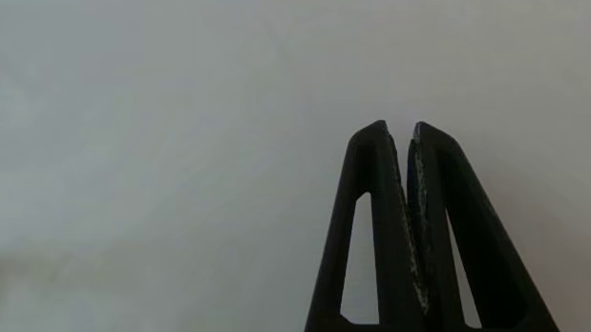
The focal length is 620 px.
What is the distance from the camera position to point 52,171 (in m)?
0.162

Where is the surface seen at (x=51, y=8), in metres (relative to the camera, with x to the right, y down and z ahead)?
(-0.064, -0.042, 0.171)

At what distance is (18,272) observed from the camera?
169 millimetres

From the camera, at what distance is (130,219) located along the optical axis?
15.8 cm

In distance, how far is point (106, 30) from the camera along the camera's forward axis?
6.52 inches

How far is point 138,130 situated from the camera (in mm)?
157

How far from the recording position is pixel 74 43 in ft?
0.546

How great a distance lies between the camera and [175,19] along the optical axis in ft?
0.532

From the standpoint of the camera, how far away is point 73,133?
0.162 m

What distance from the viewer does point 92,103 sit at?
0.531ft
